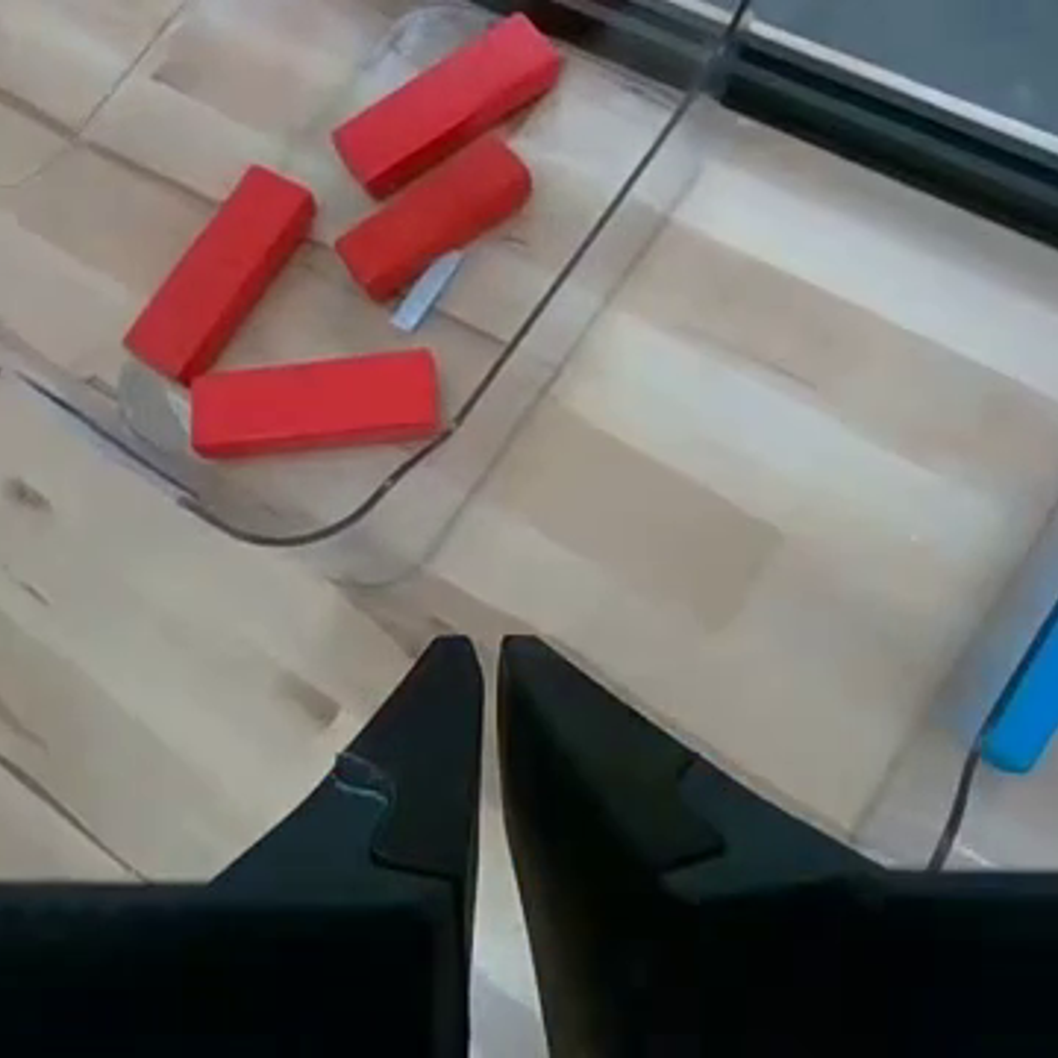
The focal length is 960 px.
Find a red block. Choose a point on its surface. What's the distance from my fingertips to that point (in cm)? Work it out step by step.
Where the fingertips would meet: pixel (505, 684), depth ~ 10.9 cm
Red block: pixel (236, 254), depth ~ 36.7 cm
Ahead = object depth - fingertip depth = 36.7 - 10.9 = 25.8 cm
Right of the fingertips ~ -7.8 cm
Down from the fingertips ~ -12.1 cm
Distance = sqrt(ahead**2 + right**2 + down**2) = sqrt(25.8**2 + (-7.8)**2 + (-12.1)**2) = 29.5 cm
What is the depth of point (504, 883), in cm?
30.7
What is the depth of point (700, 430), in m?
0.338
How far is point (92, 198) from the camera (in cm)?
40.9
